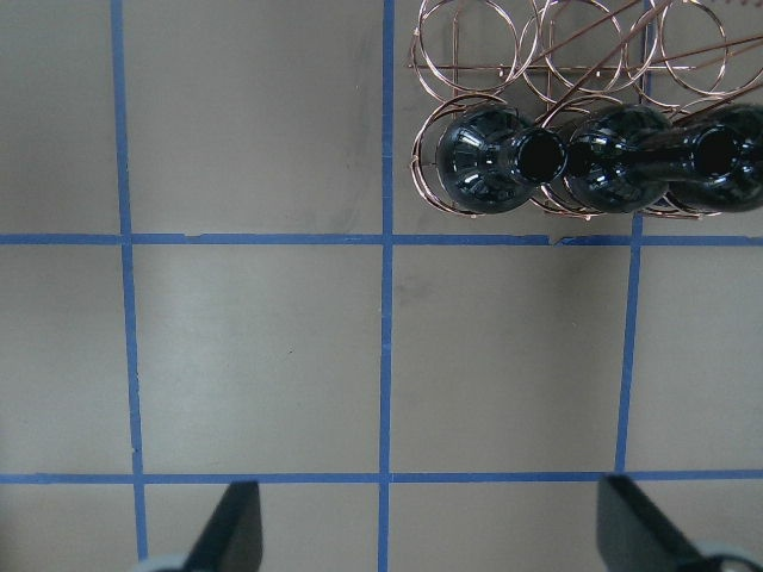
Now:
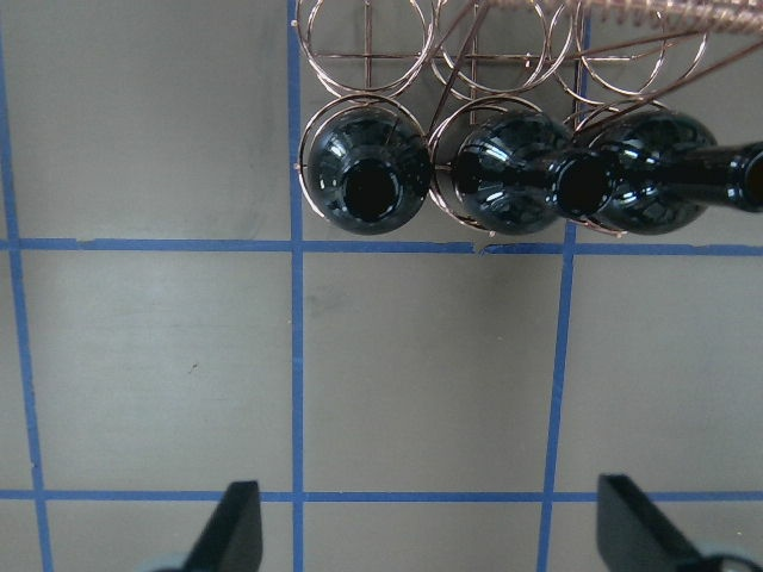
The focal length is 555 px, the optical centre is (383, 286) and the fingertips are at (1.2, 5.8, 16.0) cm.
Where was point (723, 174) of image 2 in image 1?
out of view
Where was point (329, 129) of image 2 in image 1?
[456, 124]
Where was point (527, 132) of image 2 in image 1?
[632, 121]
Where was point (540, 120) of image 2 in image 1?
[641, 110]
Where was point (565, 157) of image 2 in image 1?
[690, 134]
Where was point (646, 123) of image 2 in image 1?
[730, 115]
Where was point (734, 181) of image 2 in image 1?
out of view
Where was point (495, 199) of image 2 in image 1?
[606, 180]
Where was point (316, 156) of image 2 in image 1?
[448, 146]
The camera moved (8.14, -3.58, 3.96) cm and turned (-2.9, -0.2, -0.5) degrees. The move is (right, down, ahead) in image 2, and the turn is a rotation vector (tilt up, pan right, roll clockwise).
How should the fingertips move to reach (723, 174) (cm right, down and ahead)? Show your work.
Match in image 1: out of view, so can't triangulate
Depth ≈ 23.9 cm
Right of the camera = (x - centre x) * depth / focal length = (723 - 383) * 23.9 / 555 = 14.6 cm
Down from the camera = (y - centre y) * depth / focal length = (174 - 286) * 23.9 / 555 = -4.8 cm
From the fingertips = (right, down, depth) - fingertips = (14.6, -4.8, 23.9) - (1.2, 5.8, 16.0) = (13.4, -10.6, 7.9) cm
Would closing now pinch that exact spot? no
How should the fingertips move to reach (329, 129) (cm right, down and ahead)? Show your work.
Match in image 1: (456, 124)
Lens distortion: small
With the camera's turn undone = (456, 124) rotated by (2.9, 0.2, 0.5) degrees = (461, 94)
Shift in x = 461 - 329 = 132 px
Pixels from centre = 461 - 383 = 78 px
Depth = (focal length * move right - pixels from centre * move ahead) / shift = (555 * 8.14 - 78 * 3.96) / 132 = (4517.7 - 308.88) / 132 = 4208.82 / 132 = 31.9 cm
Right of the camera = (x - centre x) * depth / focal length = (329 - 383) * 31.9 / 555 = -3.1 cm
Down from the camera = (y - centre y) * depth / focal length = (129 - 286) * 31.9 / 555 = -9.0 cm
From the fingertips = (right, down, depth) - fingertips = (-3.1, -9.0, 31.9) - (1.2, 5.8, 16.0) = (-4.3, -14.8, 15.9) cm
Would closing now pinch that exact spot? no
